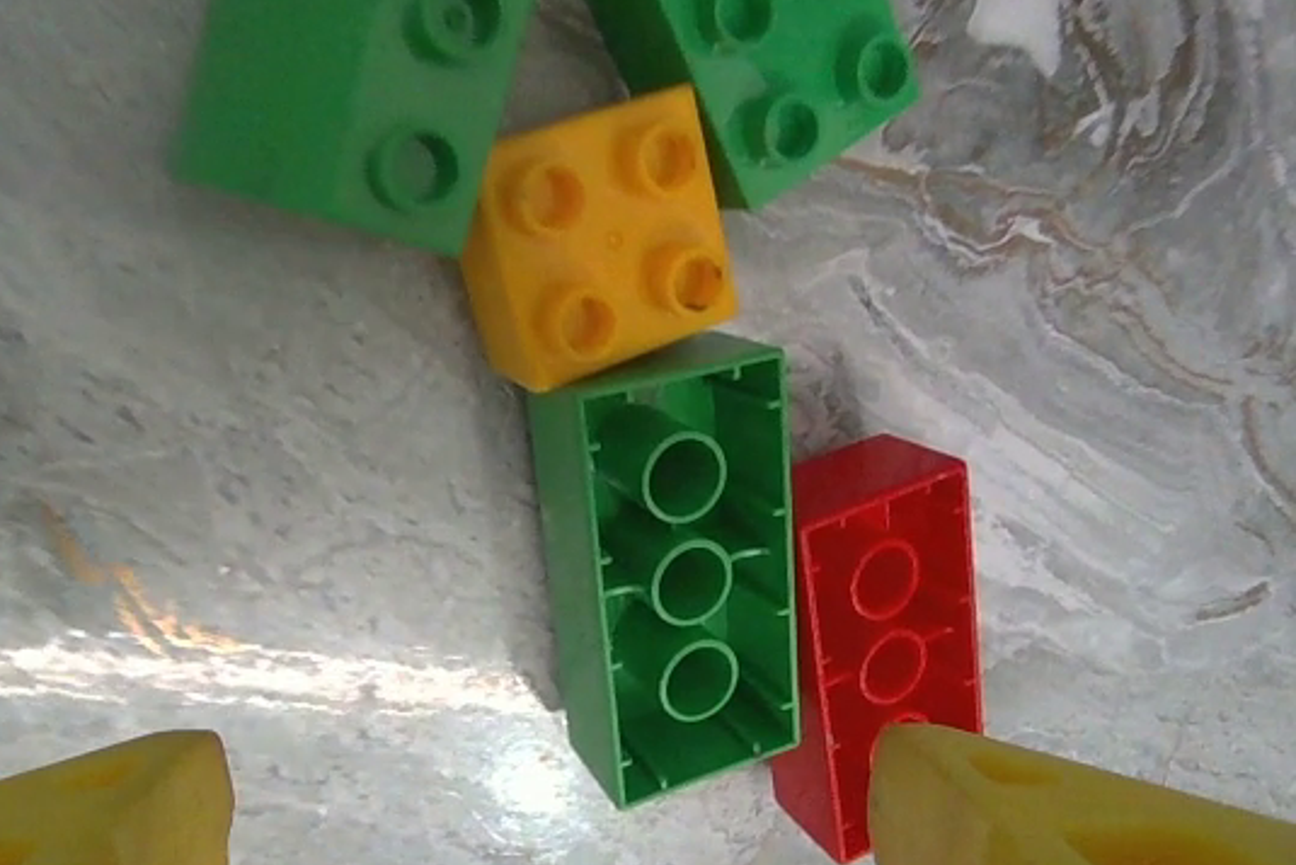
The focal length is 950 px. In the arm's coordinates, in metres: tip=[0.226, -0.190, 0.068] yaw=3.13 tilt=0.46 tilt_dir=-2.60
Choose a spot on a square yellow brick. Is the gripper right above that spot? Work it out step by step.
Square yellow brick: at (594, 262)
Where the gripper would land: (404, 587)
Offset right in the image ~ 0.020 m
Offset up in the image ~ 0.048 m
Image right, in the arm's axes = (cos(yaw), sin(yaw)) = (cos(3.13), sin(3.13)) = (-1.000, 0.012)
Image up, in the arm's axes = (-sin(yaw), cos(yaw)) = (-0.012, -1.000)
Move = offset right * image right + offset up * image up = 0.020 * (-1.000, 0.012) + 0.048 * (-0.012, -1.000) = (-0.021, -0.048) m
New position = tip + move = (0.226, -0.190) + (-0.021, -0.048) = (0.205, -0.238) m
Length of the move = sqrt((-0.021)**2 + (-0.048)**2) = 0.052 m
Lined up (within 0.02 m)? 0.052 >= 0.02, so no
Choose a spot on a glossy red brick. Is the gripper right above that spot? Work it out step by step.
Glossy red brick: at (885, 531)
Where the gripper would land: (404, 587)
Offset right in the image ~ 0.071 m
Offset up in the image ~ 0.006 m
Image right, in the arm's axes = (cos(yaw), sin(yaw)) = (cos(3.13), sin(3.13)) = (-1.000, 0.012)
Image up, in the arm's axes = (-sin(yaw), cos(yaw)) = (-0.012, -1.000)
Move = offset right * image right + offset up * image up = 0.071 * (-1.000, 0.012) + 0.006 * (-0.012, -1.000) = (-0.071, -0.005) m
New position = tip + move = (0.226, -0.190) + (-0.071, -0.005) = (0.155, -0.195) m
Length of the move = sqrt((-0.071)**2 + (-0.005)**2) = 0.071 m
Lined up (within 0.02 m)? 0.071 >= 0.02, so no
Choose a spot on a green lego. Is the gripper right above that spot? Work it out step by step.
Green lego: at (662, 456)
Where the gripper would land: (404, 587)
Offset right in the image ~ 0.035 m
Offset up in the image ~ 0.019 m
Image right, in the arm's axes = (cos(yaw), sin(yaw)) = (cos(3.13), sin(3.13)) = (-1.000, 0.012)
Image up, in the arm's axes = (-sin(yaw), cos(yaw)) = (-0.012, -1.000)
Move = offset right * image right + offset up * image up = 0.035 * (-1.000, 0.012) + 0.019 * (-0.012, -1.000) = (-0.035, -0.019) m
New position = tip + move = (0.226, -0.190) + (-0.035, -0.019) = (0.191, -0.209) m
Length of the move = sqrt((-0.035)**2 + (-0.019)**2) = 0.040 m
Lined up (within 0.02 m)? 0.040 >= 0.02, so no
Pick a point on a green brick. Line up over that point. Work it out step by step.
Green brick: at (362, 35)
Where the gripper would land: (404, 587)
Offset right in the image ~ -0.010 m
Offset up in the image ~ 0.072 m
Image right, in the arm's axes = (cos(yaw), sin(yaw)) = (cos(3.13), sin(3.13)) = (-1.000, 0.012)
Image up, in the arm's axes = (-sin(yaw), cos(yaw)) = (-0.012, -1.000)
Move = offset right * image right + offset up * image up = -0.010 * (-1.000, 0.012) + 0.072 * (-0.012, -1.000) = (0.009, -0.072) m
New position = tip + move = (0.226, -0.190) + (0.009, -0.072) = (0.235, -0.262) m
Length of the move = sqrt(0.009**2 + (-0.072)**2) = 0.073 m
Lined up before the move (within 0.02 m)? 0.073 >= 0.02, so no
